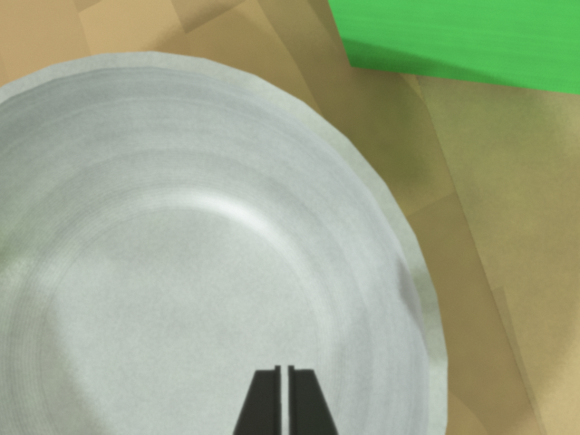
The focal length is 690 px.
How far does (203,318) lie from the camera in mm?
160

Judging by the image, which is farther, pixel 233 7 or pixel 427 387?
pixel 233 7

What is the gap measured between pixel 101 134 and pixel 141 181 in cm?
1.5

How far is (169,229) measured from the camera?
16.4cm

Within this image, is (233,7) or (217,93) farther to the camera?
(233,7)

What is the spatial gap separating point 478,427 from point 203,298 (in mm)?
68

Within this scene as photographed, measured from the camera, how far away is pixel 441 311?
0.505 ft

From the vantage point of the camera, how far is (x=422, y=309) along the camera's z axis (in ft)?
0.391

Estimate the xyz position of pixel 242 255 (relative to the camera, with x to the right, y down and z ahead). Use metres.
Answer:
(-0.011, 0.009, 0.160)

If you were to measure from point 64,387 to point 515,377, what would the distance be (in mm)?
104

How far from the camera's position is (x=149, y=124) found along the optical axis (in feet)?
0.501

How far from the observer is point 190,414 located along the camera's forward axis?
0.159 m

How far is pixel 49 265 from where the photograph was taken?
0.167 metres

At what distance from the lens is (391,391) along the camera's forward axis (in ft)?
0.450

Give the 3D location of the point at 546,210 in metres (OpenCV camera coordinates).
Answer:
(0.056, -0.001, 0.151)

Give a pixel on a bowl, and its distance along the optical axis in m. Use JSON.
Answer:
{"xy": [158, 261], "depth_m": 0.164}

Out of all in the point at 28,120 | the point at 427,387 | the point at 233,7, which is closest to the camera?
the point at 427,387

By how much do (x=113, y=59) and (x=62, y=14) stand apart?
56 millimetres
